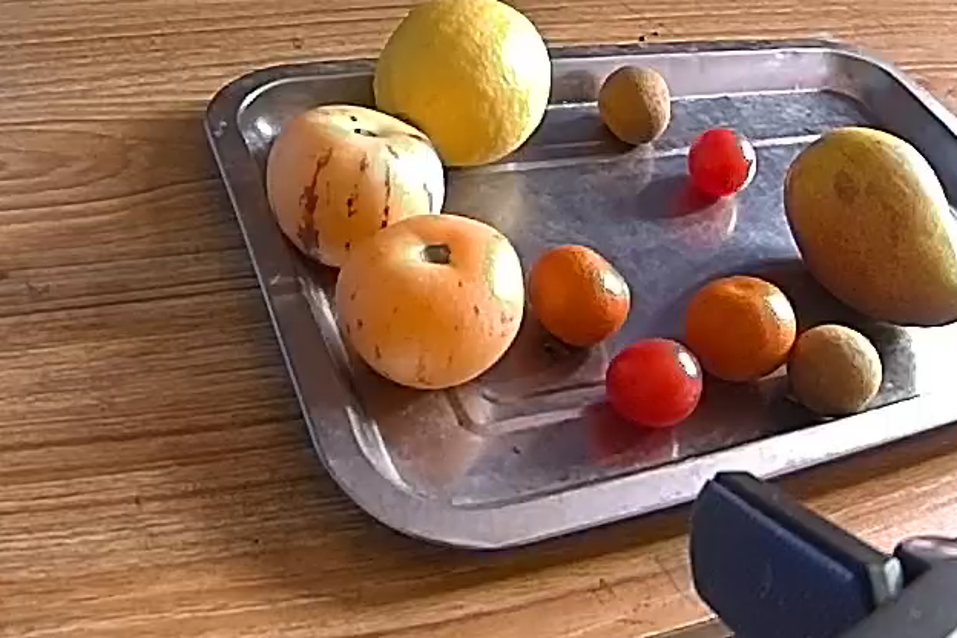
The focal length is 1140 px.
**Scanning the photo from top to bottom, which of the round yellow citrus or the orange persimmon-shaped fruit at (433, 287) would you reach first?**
The round yellow citrus.

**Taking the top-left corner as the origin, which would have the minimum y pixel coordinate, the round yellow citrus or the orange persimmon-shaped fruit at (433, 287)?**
The round yellow citrus.

